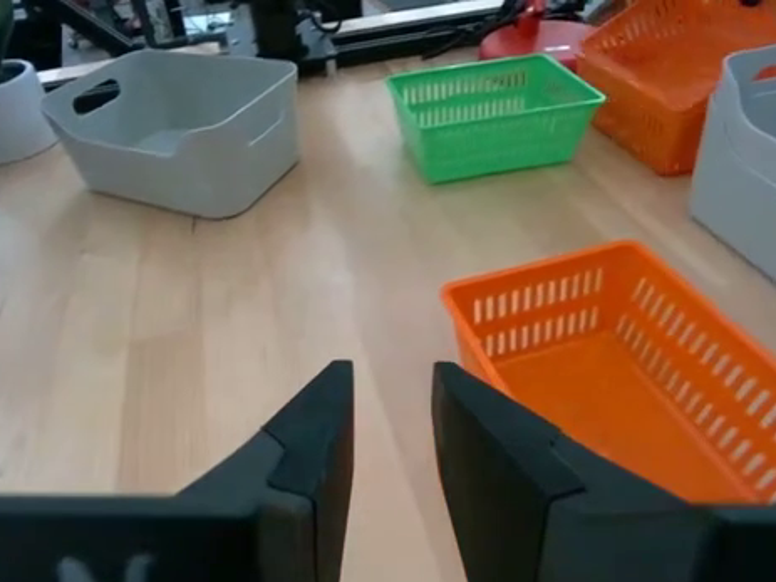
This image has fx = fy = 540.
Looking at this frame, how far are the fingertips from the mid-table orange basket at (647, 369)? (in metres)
approx. 0.233 m

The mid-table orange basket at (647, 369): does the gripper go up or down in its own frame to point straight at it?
down

